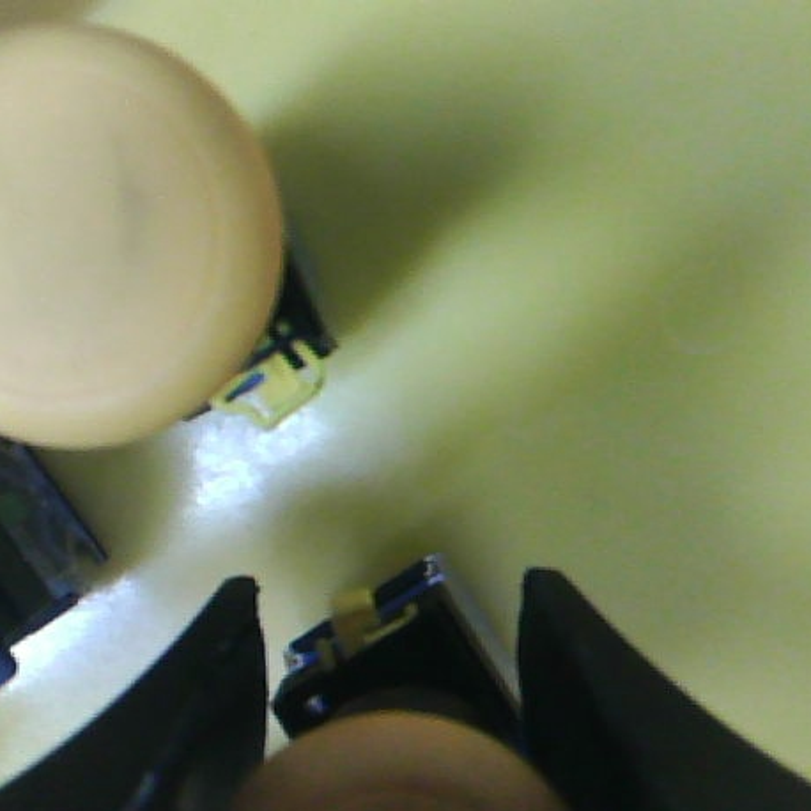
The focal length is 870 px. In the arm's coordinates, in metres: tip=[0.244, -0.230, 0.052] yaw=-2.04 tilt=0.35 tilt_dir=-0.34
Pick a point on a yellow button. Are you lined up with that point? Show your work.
Yellow button: pixel (69, 208)
Going straight down, the gripper lands at: (411, 644)
Gap right in the picture: about -0.028 m
Gap up in the picture: about 0.051 m
Picture right, in the arm's axes = (cos(yaw), sin(yaw)) = (cos(-2.04), sin(-2.04)) = (-0.452, -0.892)
Picture up, in the arm's axes = (-sin(yaw), cos(yaw)) = (0.892, -0.452)
Move = gap right * picture right + gap up * picture up = -0.028 * (-0.452, -0.892) + 0.051 * (0.892, -0.452) = (0.058, 0.002) m
New position = tip + move = (0.244, -0.230) + (0.058, 0.002) = (0.302, -0.228) m
Length of the move = sqrt(0.058^2 + 0.002^2) = 0.058 m
Lined up (within 0.02 m)? 0.058 >= 0.02, so no
